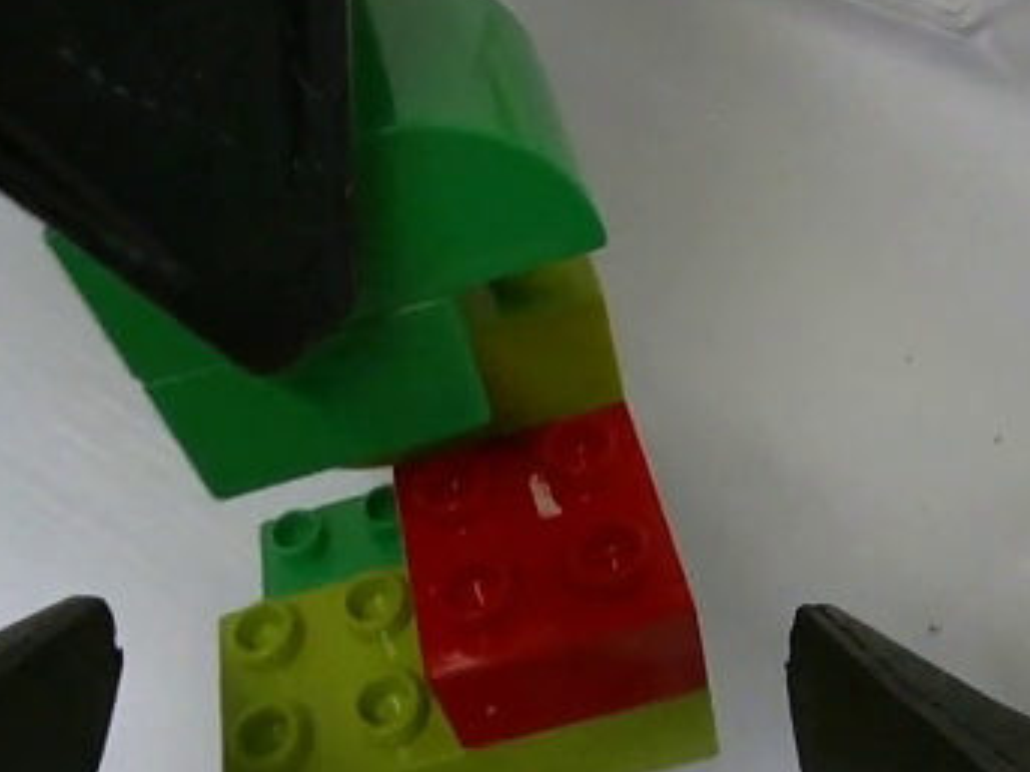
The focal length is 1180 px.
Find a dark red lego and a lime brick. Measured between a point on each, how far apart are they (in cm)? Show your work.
Dark red lego: at (542, 560), depth ≈ 13.6 cm
Lime brick: at (349, 764), depth ≈ 14.3 cm
Difference in the image plane ≈ 3.4 cm
Depth difference = 14.3 - 13.6 = 0.7 cm
Distance = √(difference in the image plane² + depth difference²) = √(3.4² + 0.7²) = 3.5 cm
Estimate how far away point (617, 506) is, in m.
0.139
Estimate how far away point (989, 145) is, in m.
0.237
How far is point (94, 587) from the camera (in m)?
0.242
